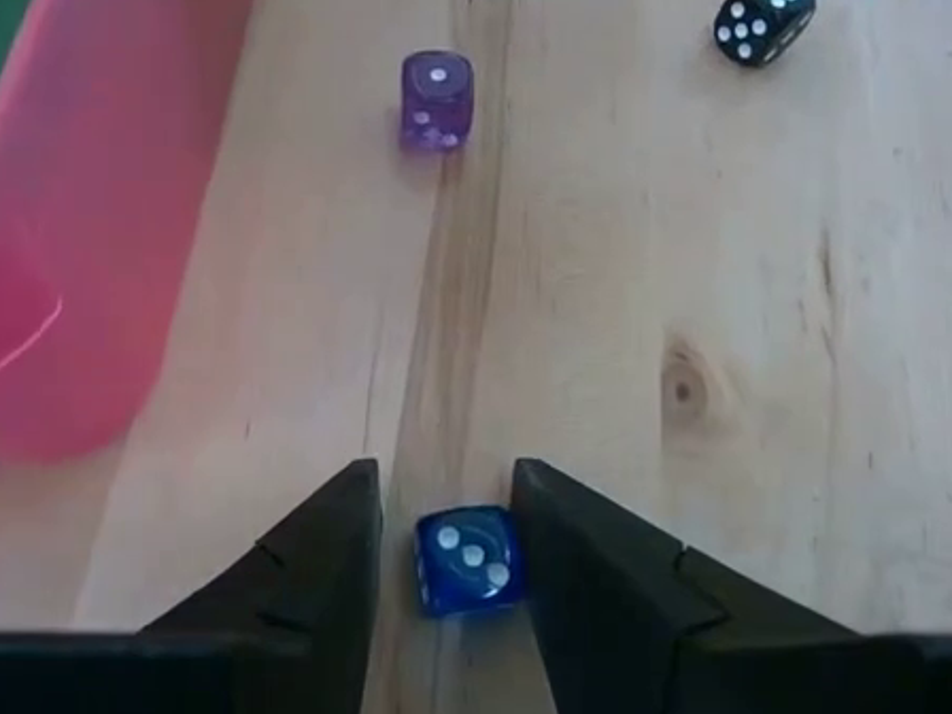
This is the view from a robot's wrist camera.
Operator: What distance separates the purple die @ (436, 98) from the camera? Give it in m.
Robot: approx. 0.125 m
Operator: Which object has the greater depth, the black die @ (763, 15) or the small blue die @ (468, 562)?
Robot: the black die
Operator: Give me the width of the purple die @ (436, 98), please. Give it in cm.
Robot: approx. 1.3 cm
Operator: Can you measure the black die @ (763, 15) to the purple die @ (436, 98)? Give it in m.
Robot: approx. 0.072 m
